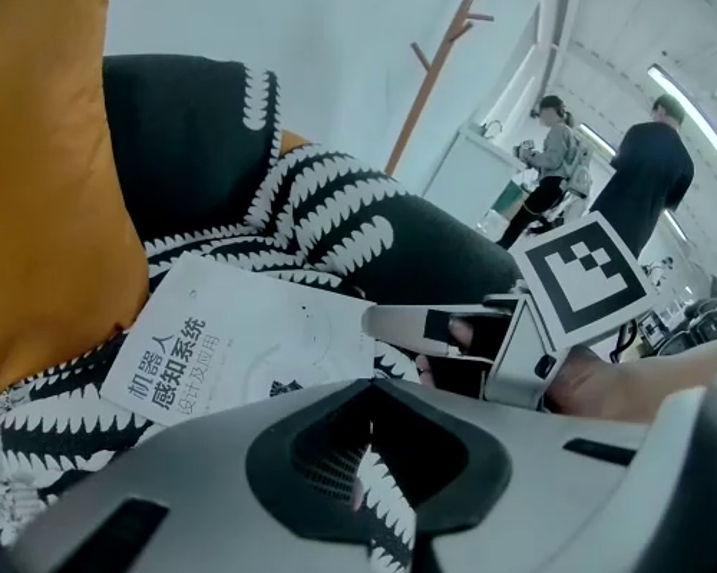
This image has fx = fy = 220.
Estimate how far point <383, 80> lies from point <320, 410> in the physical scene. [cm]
82.1 cm
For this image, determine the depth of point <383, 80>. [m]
Depth: 0.515 m.
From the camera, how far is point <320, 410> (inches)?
It's about 3.0 in away.
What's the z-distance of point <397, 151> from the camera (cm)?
It's 61.1 cm away.
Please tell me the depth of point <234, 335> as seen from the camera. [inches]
8.3 in from the camera.
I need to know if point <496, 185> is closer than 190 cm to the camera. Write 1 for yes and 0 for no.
1
